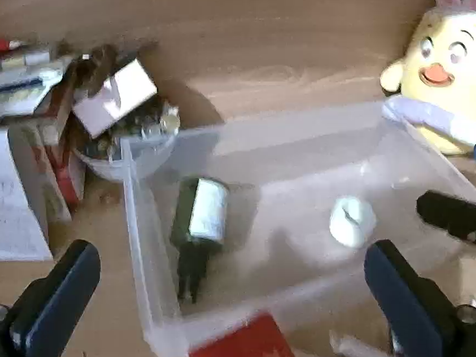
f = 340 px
Input: If the image is covered over from the top downward, is the yellow plush chick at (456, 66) hidden before the green bottle at (200, 212)?
Output: yes
Input: To tow the yellow plush chick toward the nearer side edge of the picture, do you pull it left?
Output: no
Input: Cropping away the half of the image without the yellow plush chick, which half would be kept, right or left?
Output: right
